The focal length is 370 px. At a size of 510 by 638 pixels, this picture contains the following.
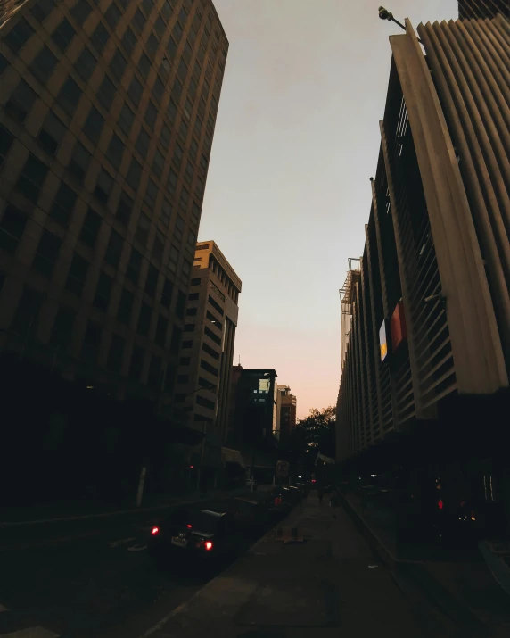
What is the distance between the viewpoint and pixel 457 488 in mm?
17672

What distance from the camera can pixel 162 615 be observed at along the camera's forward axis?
21.6 ft

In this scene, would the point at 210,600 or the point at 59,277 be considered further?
the point at 59,277

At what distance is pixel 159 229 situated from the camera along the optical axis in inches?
1502

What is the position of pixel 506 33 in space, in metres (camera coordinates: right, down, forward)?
(11.59, -13.13, 16.91)

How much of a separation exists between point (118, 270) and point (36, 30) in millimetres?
16931

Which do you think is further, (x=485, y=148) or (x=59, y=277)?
(x=59, y=277)

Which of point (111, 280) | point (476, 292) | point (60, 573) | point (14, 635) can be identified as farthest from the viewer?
point (111, 280)

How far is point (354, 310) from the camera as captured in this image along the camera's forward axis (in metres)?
42.4

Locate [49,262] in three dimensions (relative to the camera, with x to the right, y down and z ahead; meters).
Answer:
(-14.09, -3.85, 25.17)

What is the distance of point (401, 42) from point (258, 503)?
20.9 metres

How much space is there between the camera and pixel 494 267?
10344 millimetres

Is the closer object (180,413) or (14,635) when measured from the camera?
(14,635)

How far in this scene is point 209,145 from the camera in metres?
49.7

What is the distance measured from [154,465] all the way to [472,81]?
3953 centimetres

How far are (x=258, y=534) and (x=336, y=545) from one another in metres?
3.57

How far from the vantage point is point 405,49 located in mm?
15664

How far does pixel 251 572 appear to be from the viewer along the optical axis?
9.73m

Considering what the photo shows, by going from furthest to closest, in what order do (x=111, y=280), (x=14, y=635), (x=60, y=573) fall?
(x=111, y=280) > (x=60, y=573) > (x=14, y=635)

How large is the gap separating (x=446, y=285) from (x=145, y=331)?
99.5 feet

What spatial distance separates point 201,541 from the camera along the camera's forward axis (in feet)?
29.9

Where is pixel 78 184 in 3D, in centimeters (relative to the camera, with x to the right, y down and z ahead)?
(-1331, -1013, 2762)

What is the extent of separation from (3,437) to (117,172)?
22.5 m
